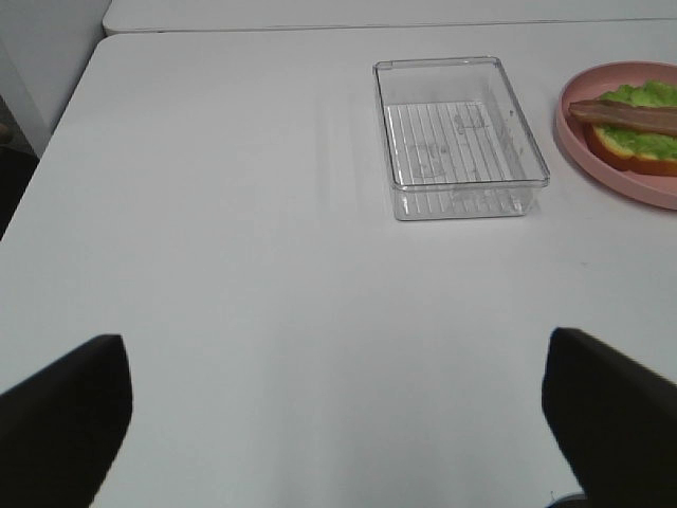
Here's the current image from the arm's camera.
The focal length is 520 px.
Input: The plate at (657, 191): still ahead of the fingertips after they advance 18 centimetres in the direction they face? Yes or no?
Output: Yes.
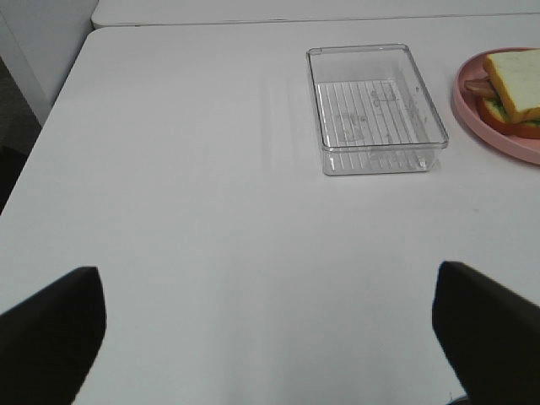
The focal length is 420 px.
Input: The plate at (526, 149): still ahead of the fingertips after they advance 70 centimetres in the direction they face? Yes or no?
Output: No.
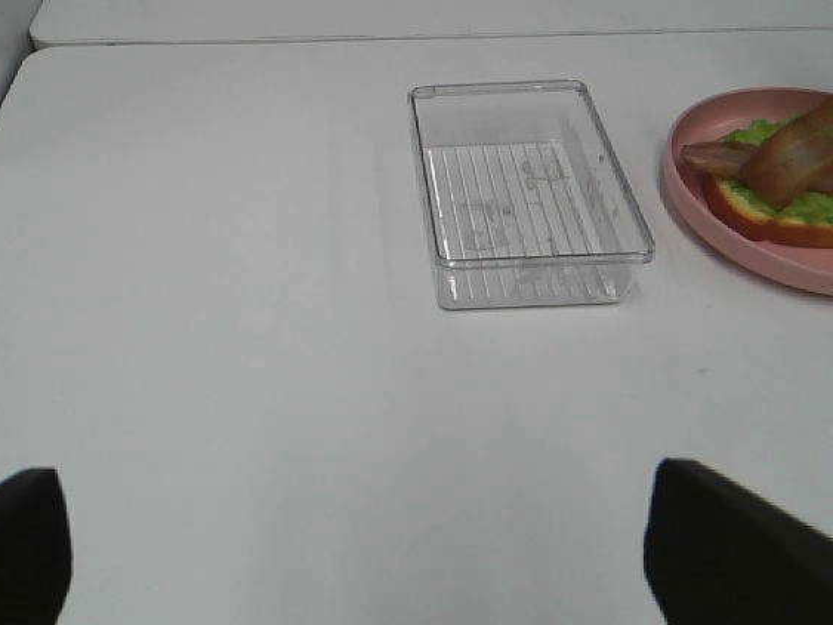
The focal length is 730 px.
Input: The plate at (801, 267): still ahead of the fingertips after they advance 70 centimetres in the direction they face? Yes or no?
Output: No.
